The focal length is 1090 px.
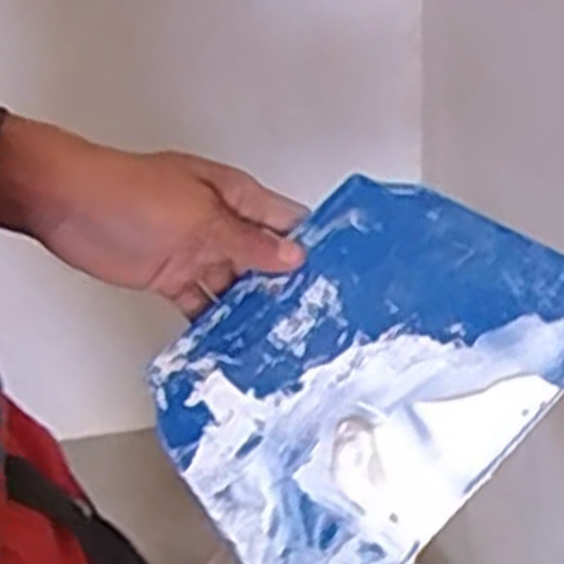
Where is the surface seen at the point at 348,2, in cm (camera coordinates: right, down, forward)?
(7.9, -32.1, 129.1)

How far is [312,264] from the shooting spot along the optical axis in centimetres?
51.9

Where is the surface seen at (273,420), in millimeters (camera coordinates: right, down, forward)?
(-4, 62, 485)

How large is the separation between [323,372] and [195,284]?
0.084 m

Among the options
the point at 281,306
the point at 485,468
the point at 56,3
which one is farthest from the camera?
the point at 56,3

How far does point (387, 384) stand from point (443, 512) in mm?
64

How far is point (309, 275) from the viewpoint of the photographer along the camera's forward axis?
516 millimetres

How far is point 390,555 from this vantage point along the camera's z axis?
1.480 feet

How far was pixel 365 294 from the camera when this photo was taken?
0.510 meters

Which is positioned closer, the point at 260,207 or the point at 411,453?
the point at 411,453

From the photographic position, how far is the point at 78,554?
1.720ft

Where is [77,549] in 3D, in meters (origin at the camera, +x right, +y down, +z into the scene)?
(-0.099, 0.129, 0.524)

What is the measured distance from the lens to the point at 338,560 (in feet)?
1.482

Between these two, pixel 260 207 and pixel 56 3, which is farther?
pixel 56 3

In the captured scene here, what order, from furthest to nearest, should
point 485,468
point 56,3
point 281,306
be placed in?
point 56,3 > point 281,306 > point 485,468

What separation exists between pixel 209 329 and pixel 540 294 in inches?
6.10

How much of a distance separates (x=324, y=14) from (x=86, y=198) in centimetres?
87.7

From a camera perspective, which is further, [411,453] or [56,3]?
[56,3]

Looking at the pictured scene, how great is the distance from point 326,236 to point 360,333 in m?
0.054

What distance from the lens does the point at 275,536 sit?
45.9 cm

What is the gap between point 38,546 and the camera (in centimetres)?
49.4

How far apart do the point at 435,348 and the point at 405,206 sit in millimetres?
76

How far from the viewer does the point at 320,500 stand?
46.5 cm
